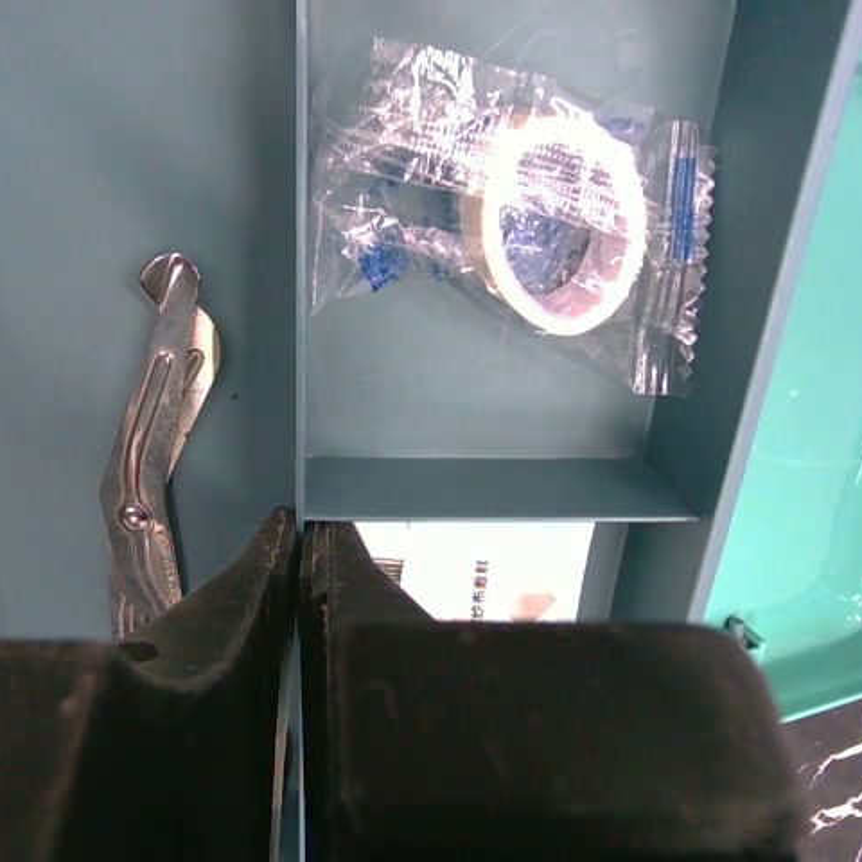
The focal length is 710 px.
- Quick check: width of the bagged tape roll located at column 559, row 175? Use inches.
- Measured across, the bagged tape roll located at column 559, row 175 comes to 1.2 inches.
